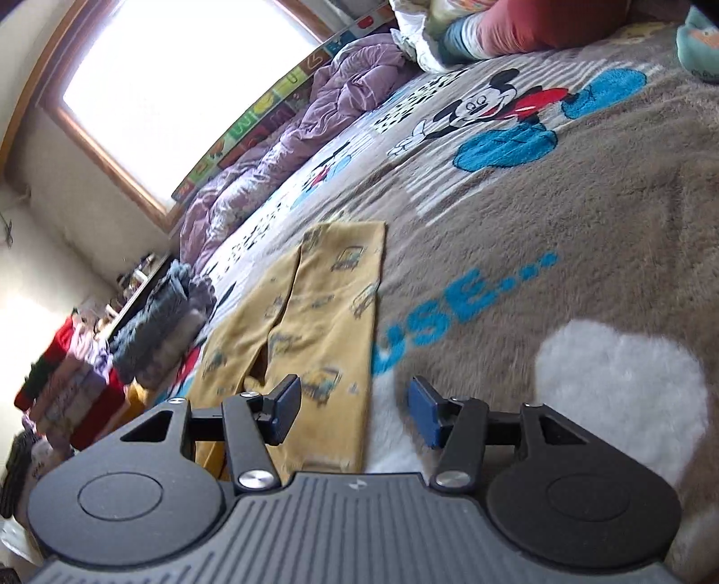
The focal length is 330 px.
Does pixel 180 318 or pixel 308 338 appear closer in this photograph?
pixel 308 338

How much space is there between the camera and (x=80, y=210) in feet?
5.586

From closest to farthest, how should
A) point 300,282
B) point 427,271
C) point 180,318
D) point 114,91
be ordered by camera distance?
1. point 427,271
2. point 300,282
3. point 180,318
4. point 114,91

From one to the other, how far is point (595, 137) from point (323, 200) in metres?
0.441

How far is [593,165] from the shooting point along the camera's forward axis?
15.6 centimetres

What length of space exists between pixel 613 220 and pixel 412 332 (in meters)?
0.127

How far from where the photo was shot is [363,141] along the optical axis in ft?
2.317

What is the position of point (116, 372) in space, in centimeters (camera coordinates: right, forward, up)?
(-47.5, 53.3, -13.7)

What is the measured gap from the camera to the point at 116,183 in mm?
1649

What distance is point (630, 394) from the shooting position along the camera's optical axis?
8.4cm

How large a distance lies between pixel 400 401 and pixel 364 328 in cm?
6.6

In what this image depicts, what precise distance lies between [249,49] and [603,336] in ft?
6.598

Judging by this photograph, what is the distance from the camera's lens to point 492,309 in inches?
6.13

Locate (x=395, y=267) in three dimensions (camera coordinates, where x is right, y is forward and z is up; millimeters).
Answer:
(29, 243, 26)

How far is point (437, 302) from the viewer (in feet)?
0.611

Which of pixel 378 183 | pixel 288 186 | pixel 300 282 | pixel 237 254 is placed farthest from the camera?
pixel 288 186

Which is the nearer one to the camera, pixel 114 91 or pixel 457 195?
pixel 457 195

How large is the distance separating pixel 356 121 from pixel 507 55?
848mm

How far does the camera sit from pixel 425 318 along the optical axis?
0.186 metres

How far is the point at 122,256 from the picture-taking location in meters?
1.928

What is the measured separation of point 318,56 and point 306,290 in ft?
5.371

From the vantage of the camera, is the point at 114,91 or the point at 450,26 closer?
the point at 450,26

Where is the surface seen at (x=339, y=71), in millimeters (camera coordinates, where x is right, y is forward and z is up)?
(-72, 1264, 1057)
